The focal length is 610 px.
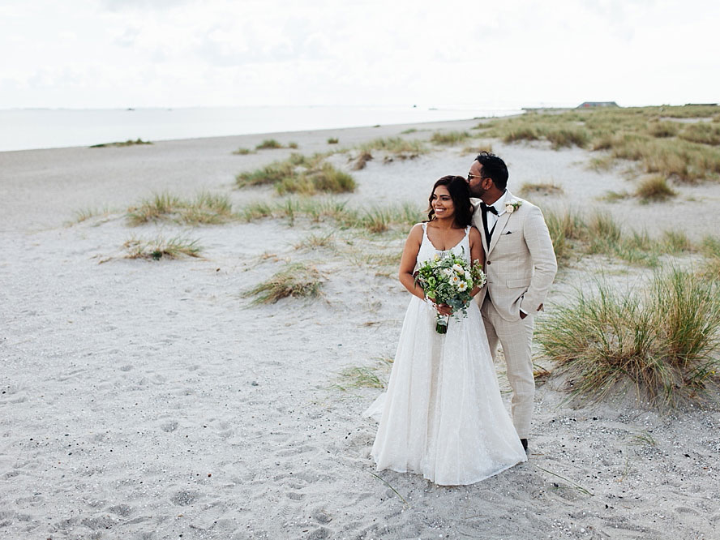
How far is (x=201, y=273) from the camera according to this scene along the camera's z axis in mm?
8366

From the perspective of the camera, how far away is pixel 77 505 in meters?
3.51

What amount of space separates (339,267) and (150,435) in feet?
13.5

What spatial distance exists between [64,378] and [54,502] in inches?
78.2

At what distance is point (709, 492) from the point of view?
11.4 ft

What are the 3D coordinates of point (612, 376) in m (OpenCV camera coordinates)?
(1.92, 0.81, 4.59)

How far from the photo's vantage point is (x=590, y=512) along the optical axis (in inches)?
132

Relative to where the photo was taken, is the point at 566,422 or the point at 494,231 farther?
the point at 566,422

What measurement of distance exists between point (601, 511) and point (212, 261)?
6.67 meters

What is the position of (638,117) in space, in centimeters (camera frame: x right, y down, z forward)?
(1650, -901, 3564)

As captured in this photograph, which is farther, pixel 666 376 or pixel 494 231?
pixel 666 376

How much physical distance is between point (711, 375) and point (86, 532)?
4.40 m

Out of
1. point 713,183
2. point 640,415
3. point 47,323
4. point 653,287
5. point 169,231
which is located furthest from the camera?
point 713,183

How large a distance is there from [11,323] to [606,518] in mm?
6199

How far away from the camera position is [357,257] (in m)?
8.50

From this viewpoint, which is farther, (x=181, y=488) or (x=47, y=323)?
(x=47, y=323)

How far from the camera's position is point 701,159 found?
15.9m

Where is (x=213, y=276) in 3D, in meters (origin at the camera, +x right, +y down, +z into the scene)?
(-1.98, 0.08, 8.25)

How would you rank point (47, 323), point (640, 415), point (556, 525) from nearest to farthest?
point (556, 525) < point (640, 415) < point (47, 323)

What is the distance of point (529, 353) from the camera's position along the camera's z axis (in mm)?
3650

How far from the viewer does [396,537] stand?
3.20 metres

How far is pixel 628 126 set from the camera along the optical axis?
28856 mm

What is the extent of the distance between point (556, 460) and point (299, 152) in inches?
965
